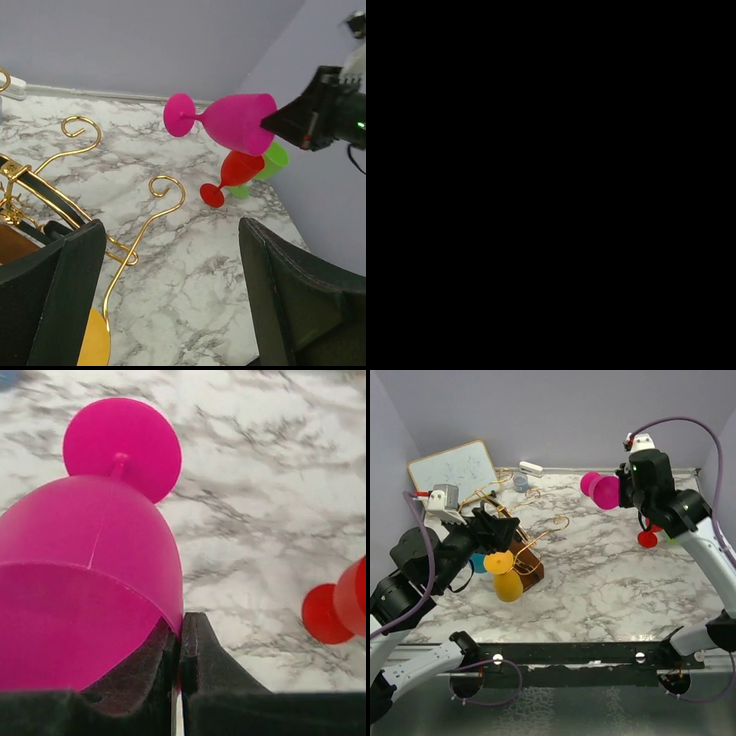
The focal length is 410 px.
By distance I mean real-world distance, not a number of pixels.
> How far would I have to move to get from the spot at (x=166, y=545) to the spot at (x=167, y=666) in a straight line?
They're about 6.1 cm apart.
> How far would I have to move to get from the spot at (x=12, y=662) to the spot at (x=148, y=470) in a straight line?
They're about 14.6 cm apart.
> How far would I have to move to get from the spot at (x=157, y=495) to the spot at (x=45, y=616) in a straight line?
They're about 12.5 cm apart.
